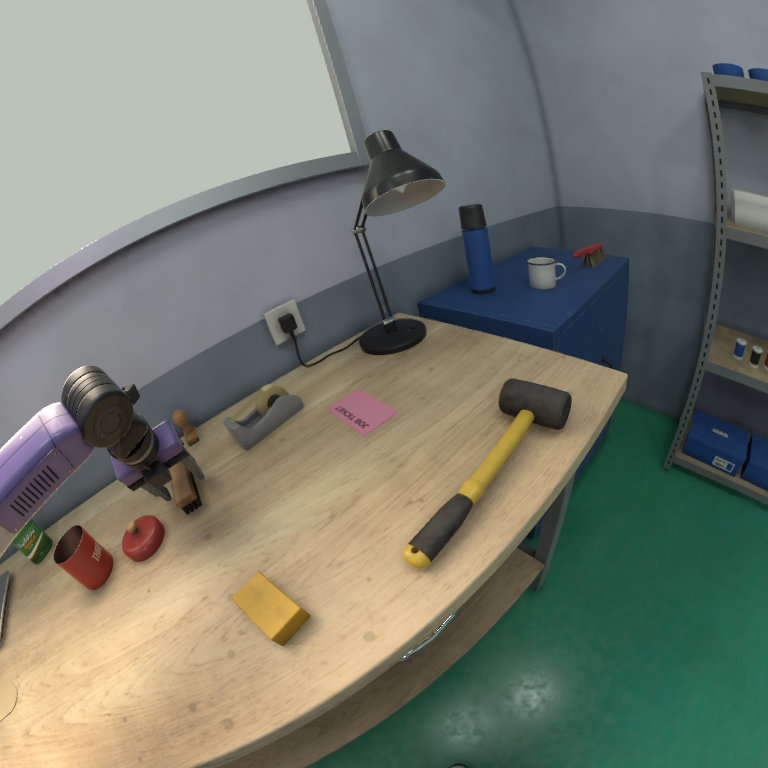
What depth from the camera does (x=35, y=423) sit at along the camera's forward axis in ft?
0.715

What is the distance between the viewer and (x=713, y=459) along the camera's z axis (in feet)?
3.125

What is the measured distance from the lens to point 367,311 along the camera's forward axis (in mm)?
912

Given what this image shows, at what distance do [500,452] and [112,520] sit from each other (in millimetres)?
715

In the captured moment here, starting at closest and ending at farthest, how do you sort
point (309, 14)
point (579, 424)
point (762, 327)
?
point (579, 424)
point (309, 14)
point (762, 327)

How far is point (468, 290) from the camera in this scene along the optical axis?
100.3 cm

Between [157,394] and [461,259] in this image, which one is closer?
[157,394]

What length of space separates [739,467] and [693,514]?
0.979 feet

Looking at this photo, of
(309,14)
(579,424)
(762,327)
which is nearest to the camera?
(579,424)

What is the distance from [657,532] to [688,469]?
418mm

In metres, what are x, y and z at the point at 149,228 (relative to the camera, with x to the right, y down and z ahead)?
(-0.452, -0.300, 0.496)

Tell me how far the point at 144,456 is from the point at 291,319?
0.470 meters

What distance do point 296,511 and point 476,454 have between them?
0.264 meters

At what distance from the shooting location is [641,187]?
1001 millimetres

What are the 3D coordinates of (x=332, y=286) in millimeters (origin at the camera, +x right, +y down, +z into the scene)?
(-130, -245, 823)

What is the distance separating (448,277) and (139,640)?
3.872 ft

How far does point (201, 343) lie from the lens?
2.179 ft

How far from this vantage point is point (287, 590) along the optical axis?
336mm

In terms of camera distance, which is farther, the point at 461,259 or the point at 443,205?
the point at 461,259

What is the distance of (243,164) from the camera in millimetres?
583

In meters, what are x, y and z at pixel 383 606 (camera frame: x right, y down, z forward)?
(-0.001, 0.232, 0.302)

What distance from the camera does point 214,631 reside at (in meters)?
0.293
